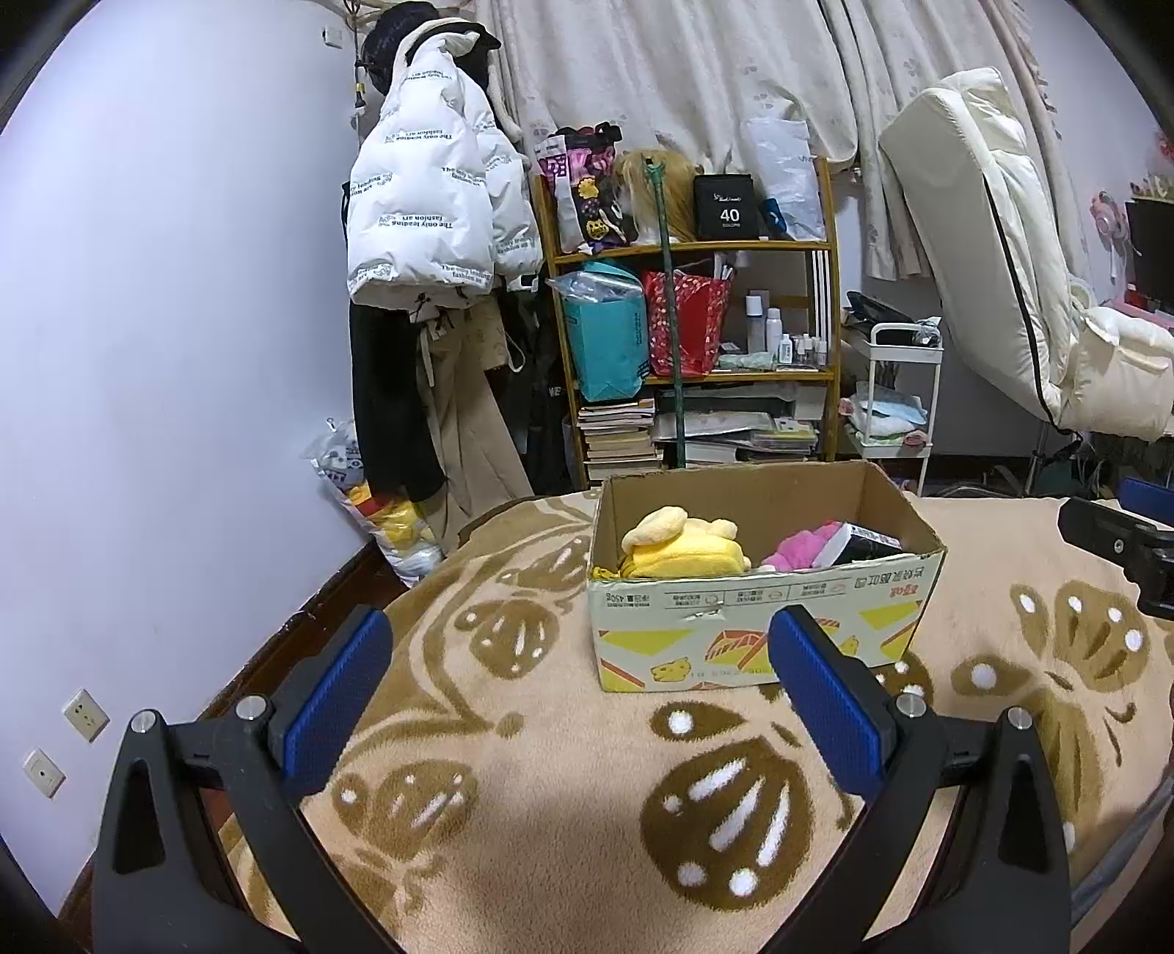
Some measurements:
Measure longest side of the plump yellow plush located at 670,544.
=> 7 cm
Nearer to camera: the beige patterned rug located at 503,803, or the fluffy pink plush located at 797,551?
=> the beige patterned rug
What is the direct line distance between the plump yellow plush located at 670,544 and the cardboard box located at 662,634?
=> 7 cm
How wide do my fingers need to spread to hold the plump yellow plush located at 670,544?
=> 4 cm
